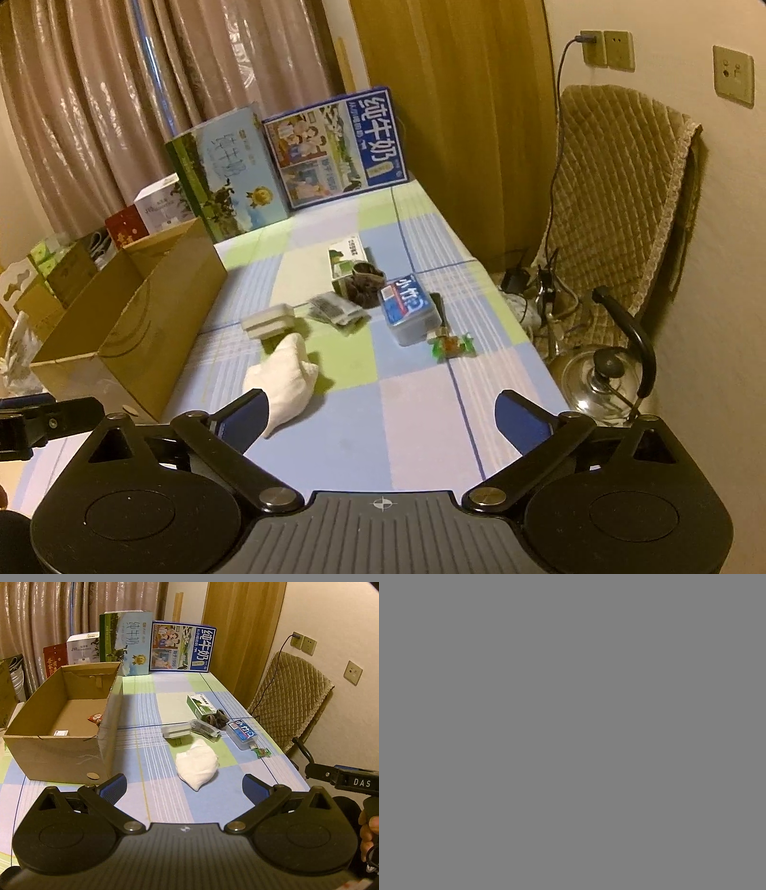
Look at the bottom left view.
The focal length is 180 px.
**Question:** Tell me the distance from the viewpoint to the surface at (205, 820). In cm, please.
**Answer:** 29.1 centimeters

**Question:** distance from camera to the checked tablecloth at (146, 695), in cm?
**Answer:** 59.3 centimeters

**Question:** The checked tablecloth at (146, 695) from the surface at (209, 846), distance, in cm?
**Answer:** 58.4 centimeters

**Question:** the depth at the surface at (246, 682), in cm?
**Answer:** 108.4 centimeters

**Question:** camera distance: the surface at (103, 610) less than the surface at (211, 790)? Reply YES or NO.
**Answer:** NO

